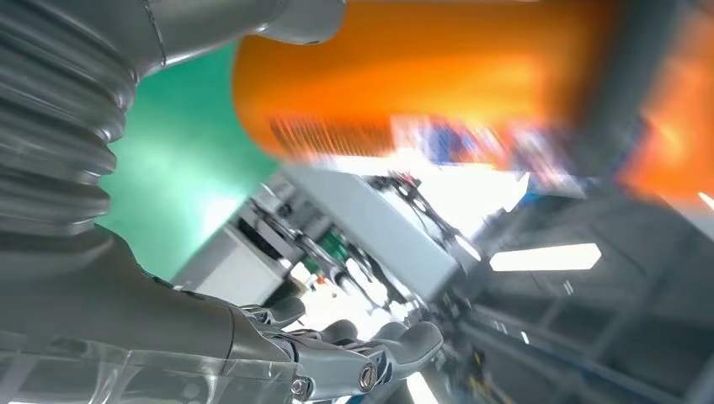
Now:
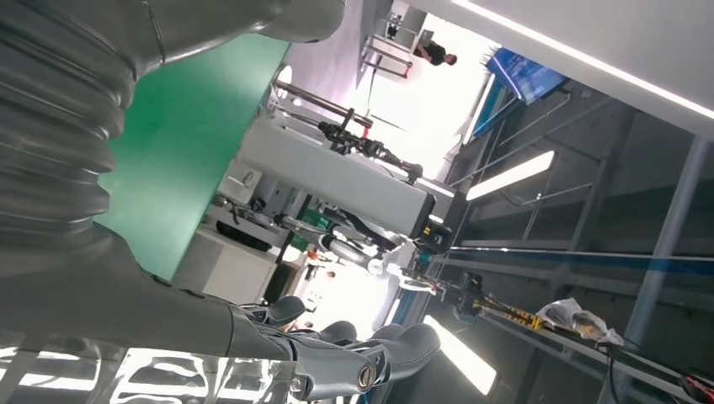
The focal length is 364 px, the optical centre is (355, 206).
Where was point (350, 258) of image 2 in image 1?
[357, 299]
